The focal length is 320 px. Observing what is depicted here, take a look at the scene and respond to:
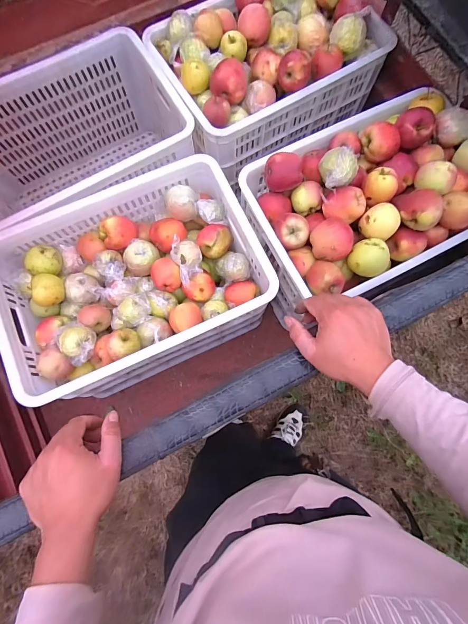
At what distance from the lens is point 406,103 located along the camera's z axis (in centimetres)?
71.6

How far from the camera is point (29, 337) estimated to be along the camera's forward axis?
0.678m

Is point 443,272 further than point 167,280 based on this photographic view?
No

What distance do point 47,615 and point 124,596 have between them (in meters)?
1.161

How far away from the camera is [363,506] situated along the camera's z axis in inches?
13.42

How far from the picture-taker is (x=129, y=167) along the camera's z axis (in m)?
0.722

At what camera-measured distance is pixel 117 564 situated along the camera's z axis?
1.194 m

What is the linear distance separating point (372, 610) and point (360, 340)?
0.257m

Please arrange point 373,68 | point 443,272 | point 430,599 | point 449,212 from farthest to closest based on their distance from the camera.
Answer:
point 373,68 → point 449,212 → point 443,272 → point 430,599

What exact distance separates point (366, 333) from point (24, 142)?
970mm

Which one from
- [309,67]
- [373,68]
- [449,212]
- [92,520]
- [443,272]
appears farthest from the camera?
[373,68]

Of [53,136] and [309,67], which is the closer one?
[309,67]

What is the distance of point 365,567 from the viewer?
0.806 ft

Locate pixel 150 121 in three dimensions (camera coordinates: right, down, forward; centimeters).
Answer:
(-25.6, -58.7, 99.4)

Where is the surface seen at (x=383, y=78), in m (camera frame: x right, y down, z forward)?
(0.394, -0.616, 0.854)

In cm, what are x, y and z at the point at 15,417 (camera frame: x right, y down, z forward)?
(-51.3, 24.9, 75.9)

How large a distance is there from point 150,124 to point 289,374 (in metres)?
0.934

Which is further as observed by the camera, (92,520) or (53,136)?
(53,136)

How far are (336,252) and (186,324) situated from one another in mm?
332

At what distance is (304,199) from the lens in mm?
680

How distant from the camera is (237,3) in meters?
0.762

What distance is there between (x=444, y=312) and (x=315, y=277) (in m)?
1.088

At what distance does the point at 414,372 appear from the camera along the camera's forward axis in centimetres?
38.6
